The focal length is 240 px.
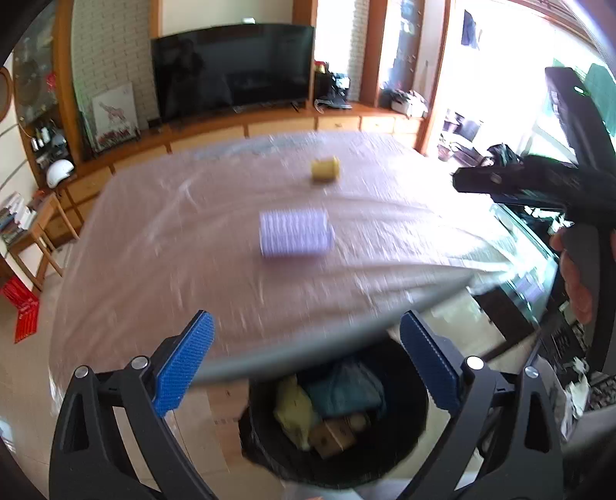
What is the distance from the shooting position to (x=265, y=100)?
157.3cm

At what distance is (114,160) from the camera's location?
45.13 inches

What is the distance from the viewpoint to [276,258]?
24.3cm

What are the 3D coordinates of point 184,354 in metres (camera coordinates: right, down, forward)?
(-0.048, 0.042, 0.080)

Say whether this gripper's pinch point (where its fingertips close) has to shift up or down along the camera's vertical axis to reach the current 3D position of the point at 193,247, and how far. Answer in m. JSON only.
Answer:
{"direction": "up", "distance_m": 0.040}

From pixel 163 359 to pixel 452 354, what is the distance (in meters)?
0.11

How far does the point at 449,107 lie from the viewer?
8.203 ft

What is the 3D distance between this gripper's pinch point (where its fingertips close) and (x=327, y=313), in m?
0.08

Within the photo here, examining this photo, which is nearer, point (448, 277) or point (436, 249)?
point (448, 277)

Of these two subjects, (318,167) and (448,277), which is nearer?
(448,277)

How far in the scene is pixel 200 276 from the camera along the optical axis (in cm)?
22.0

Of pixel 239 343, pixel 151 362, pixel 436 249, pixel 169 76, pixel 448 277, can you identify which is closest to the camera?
pixel 151 362

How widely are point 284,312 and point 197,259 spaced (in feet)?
0.37

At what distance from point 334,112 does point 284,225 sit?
1921 mm

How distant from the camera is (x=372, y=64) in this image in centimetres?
178.9

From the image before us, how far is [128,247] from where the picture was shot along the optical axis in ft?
0.78

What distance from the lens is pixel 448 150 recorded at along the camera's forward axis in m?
2.38

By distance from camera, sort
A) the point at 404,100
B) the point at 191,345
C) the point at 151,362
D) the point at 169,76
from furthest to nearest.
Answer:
the point at 404,100 > the point at 169,76 > the point at 191,345 > the point at 151,362

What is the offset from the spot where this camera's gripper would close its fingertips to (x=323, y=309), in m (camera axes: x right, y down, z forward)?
(0.018, 0.016, 0.076)

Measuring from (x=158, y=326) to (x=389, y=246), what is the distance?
0.852 ft

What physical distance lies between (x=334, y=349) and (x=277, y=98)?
1.95 meters

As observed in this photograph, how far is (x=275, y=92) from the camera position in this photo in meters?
1.55

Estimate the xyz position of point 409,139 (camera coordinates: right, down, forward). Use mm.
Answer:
(1184, -1264, 2254)

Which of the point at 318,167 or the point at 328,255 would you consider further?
the point at 318,167

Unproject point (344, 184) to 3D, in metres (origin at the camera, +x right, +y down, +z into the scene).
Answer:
(0.062, -0.103, 0.351)

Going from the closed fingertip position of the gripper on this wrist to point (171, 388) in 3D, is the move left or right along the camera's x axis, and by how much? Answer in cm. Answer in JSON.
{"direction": "left", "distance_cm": 4.8}

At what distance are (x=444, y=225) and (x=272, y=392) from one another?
0.35 meters
